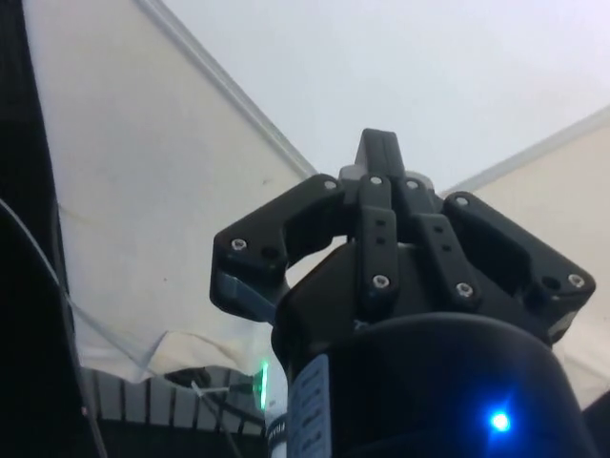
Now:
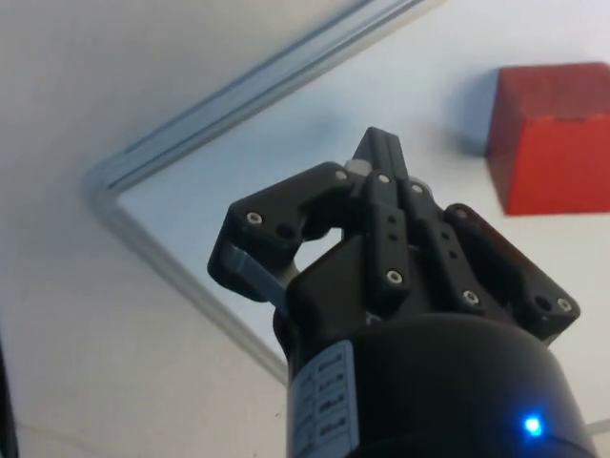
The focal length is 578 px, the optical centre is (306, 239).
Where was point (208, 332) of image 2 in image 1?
[196, 94]
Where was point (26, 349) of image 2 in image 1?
[60, 127]
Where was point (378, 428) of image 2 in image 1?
on the gripper
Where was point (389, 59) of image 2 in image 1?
out of view
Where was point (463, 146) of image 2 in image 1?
out of view
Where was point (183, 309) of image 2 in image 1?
[175, 71]
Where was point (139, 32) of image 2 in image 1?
out of view
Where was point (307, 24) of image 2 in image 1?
out of view
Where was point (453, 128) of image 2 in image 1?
out of view
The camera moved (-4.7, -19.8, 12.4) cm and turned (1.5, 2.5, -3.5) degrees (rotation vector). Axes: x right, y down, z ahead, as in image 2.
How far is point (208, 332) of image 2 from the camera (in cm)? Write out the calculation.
In image 1: (196, 94)
Lens distortion: small
Without the rotation = (196, 94) rotated by (-1.5, -2.5, 3.5) degrees = (179, 102)
Disparity in y = 102 − 332 = -230 px
Pixels from centre = 102 − 239 = -137 px
Depth = (focal length × move down − pixels from centre × move ahead) ÷ disparity = (578 × (-19.8) − (-137) × 12.4) ÷ (-230) = (-11444.4 − (-1698.8)) ÷ (-230) = -9745.6 ÷ (-230) = 42.4 cm
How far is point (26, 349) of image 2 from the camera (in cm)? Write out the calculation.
In image 1: (60, 127)
Lens distortion: small
Without the rotation = (60, 127) rotated by (-1.5, -2.5, 3.5) degrees = (38, 125)
Disparity in y = 125 − 349 = -224 px
Pixels from centre = 125 − 239 = -114 px
Depth = (focal length × move down − pixels from centre × move ahead) ÷ disparity = (578 × (-19.8) − (-114) × 12.4) ÷ (-224) = (-11444.4 − (-1413.6)) ÷ (-224) = -10030.8 ÷ (-224) = 44.8 cm
